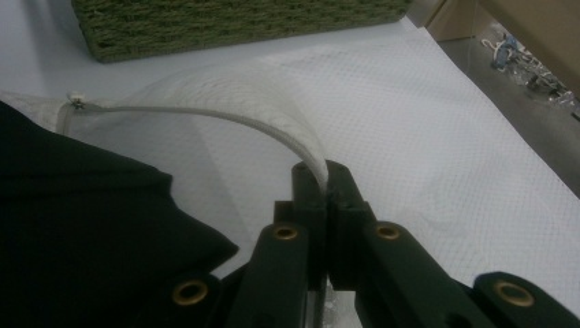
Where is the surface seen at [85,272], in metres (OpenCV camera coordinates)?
(-0.057, 0.030, 0.082)

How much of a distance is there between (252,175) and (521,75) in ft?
5.989

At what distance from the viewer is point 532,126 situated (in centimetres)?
139.5

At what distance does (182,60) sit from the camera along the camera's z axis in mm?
274

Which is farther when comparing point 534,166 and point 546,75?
point 546,75

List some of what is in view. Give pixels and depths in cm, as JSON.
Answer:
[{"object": "garment", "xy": [82, 239], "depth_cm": 8.8}]

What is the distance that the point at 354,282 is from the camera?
0.256 ft

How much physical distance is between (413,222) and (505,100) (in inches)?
61.75

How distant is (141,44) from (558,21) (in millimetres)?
1486

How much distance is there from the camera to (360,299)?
0.074 meters

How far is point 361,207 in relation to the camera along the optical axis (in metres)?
0.079

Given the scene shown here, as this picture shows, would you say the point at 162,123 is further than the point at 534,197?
No

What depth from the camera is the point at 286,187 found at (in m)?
0.235

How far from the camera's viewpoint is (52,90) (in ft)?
0.751

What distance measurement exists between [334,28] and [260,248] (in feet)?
1.101

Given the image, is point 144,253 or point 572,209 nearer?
point 144,253

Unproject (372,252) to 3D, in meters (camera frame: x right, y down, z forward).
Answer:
(0.018, 0.019, 0.065)

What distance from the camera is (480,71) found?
1.509 m
